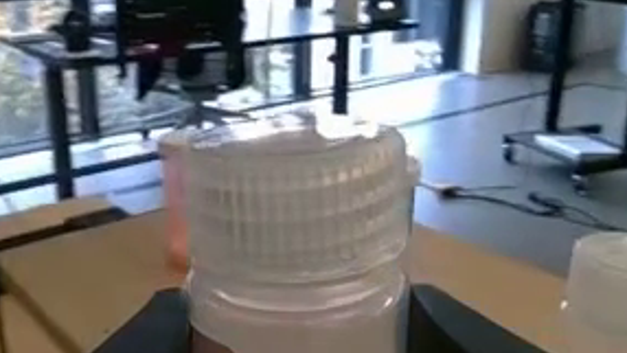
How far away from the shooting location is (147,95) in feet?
11.891

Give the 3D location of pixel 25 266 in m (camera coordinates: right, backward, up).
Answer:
(-0.136, -0.323, -0.042)

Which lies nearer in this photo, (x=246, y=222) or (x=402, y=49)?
(x=246, y=222)

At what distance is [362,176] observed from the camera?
0.091 metres

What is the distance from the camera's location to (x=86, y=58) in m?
2.152

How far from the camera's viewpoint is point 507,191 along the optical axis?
3.140 meters

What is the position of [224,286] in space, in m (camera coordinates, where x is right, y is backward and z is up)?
(-0.012, -0.093, -0.014)

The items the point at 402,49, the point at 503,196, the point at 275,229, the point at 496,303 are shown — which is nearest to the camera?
the point at 275,229

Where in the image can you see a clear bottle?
(292, 327)

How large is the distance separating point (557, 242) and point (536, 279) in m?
2.520

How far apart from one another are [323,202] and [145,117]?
149.38 inches

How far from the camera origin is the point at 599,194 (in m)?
3.154

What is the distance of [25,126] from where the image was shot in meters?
3.492

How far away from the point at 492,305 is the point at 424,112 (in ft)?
13.122

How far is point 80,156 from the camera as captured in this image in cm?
344.4

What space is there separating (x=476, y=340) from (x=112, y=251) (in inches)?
11.03

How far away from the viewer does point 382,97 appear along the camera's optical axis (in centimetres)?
451.9

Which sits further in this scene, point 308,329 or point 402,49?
point 402,49
